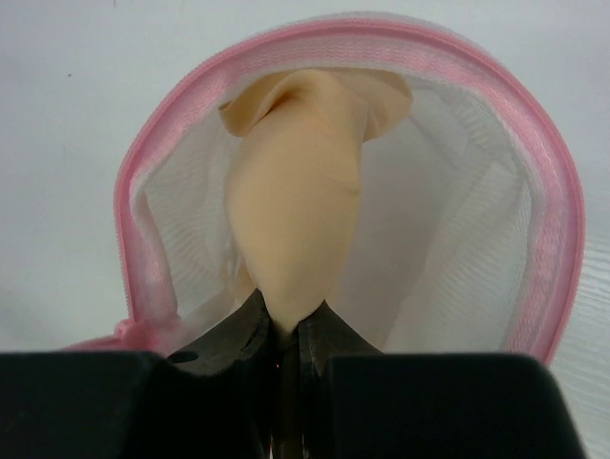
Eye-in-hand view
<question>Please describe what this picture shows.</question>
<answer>A dark gripper holds a piece of peach-coloured fabric over an open white mesh container with a pink rim, which rests on a pale surface.</answer>
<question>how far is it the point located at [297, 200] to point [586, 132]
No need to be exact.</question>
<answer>It comes to 0.18 m.</answer>
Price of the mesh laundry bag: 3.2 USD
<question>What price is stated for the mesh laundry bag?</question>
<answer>The stated price is 3.2 USD.</answer>
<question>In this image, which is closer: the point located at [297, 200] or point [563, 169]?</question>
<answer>The point located at [297, 200], by the look of it.</answer>
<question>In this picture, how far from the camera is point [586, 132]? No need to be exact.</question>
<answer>Maybe 0.21 m.</answer>
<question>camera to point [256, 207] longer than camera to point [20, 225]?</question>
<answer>no</answer>
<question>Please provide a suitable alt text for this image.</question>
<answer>Gripper holding peach fabric above a pink-rimmed white mesh container.</answer>
